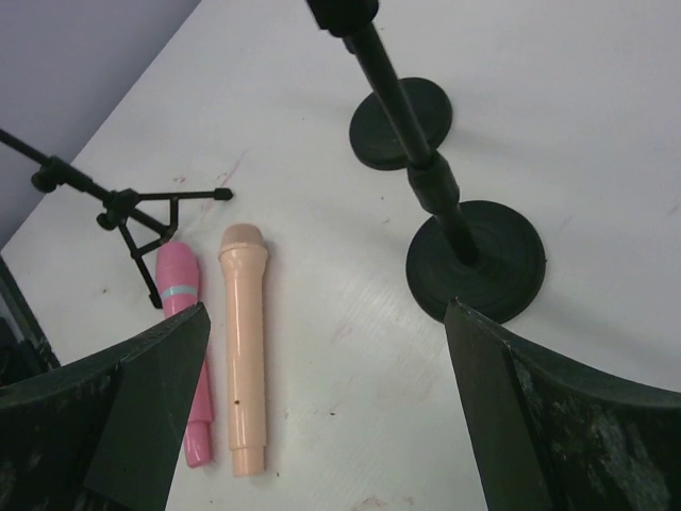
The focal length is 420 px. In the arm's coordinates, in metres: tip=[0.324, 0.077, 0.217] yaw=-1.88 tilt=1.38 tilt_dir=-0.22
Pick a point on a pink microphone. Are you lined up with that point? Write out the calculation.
Pink microphone: pixel (178, 277)
Spot straight below the gripper: (447, 398)
Gap right in the picture ≈ -0.261 m
Gap up in the picture ≈ 0.139 m
Picture right, in the arm's axes = (cos(yaw), sin(yaw)) = (cos(-1.88), sin(-1.88)) = (-0.304, -0.953)
Picture up, in the arm's axes = (-sin(yaw), cos(yaw)) = (0.953, -0.304)
Move = gap right * picture right + gap up * picture up = -0.261 * (-0.304, -0.953) + 0.139 * (0.953, -0.304) = (0.212, 0.206) m
Target = tip + move = (0.324, 0.077) + (0.212, 0.206) = (0.536, 0.283) m
Distance to move = sqrt(0.212^2 + 0.206^2) = 0.296 m
Lined up (within 0.02 m)? 0.296 >= 0.02, so no
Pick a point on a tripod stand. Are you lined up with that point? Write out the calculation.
Tripod stand: pixel (55, 172)
Spot straight below the gripper: (447, 398)
Gap right in the picture ≈ -0.313 m
Gap up in the picture ≈ 0.208 m
Picture right, in the arm's axes = (cos(yaw), sin(yaw)) = (cos(-1.88), sin(-1.88)) = (-0.304, -0.953)
Picture up, in the arm's axes = (-sin(yaw), cos(yaw)) = (0.953, -0.304)
Move = gap right * picture right + gap up * picture up = -0.313 * (-0.304, -0.953) + 0.208 * (0.953, -0.304) = (0.293, 0.235) m
Target = tip + move = (0.324, 0.077) + (0.293, 0.235) = (0.617, 0.312) m
Distance to move = sqrt(0.293^2 + 0.235^2) = 0.376 m
Lined up (within 0.02 m)? 0.376 >= 0.02, so no
